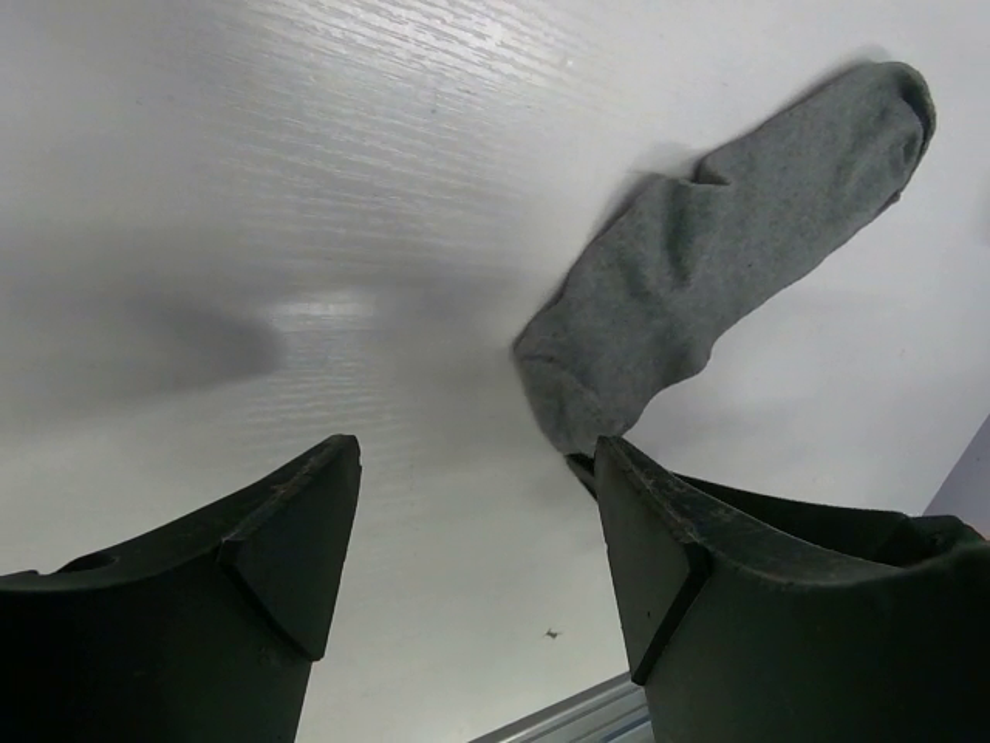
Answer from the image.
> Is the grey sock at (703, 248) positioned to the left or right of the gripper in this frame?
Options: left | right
right
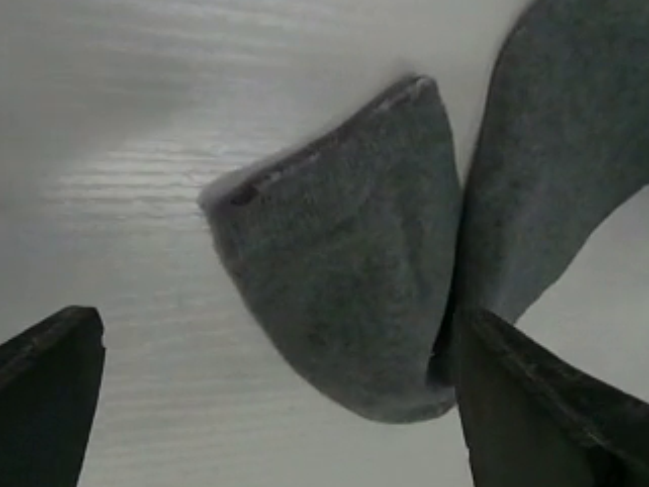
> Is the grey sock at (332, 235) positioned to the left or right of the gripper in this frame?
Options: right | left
right
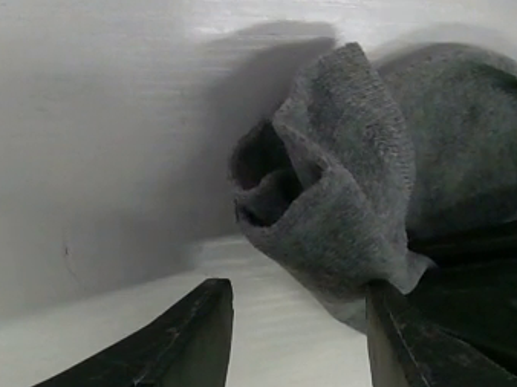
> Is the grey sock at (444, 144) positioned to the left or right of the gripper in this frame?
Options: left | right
right
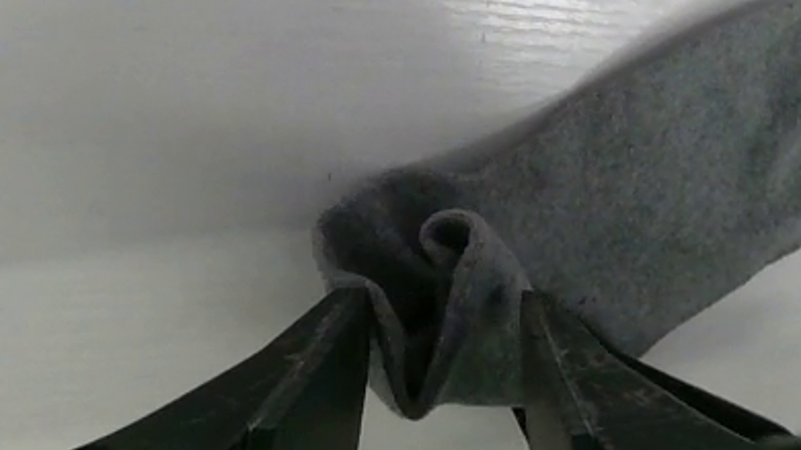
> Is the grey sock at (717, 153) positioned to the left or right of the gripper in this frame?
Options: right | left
right
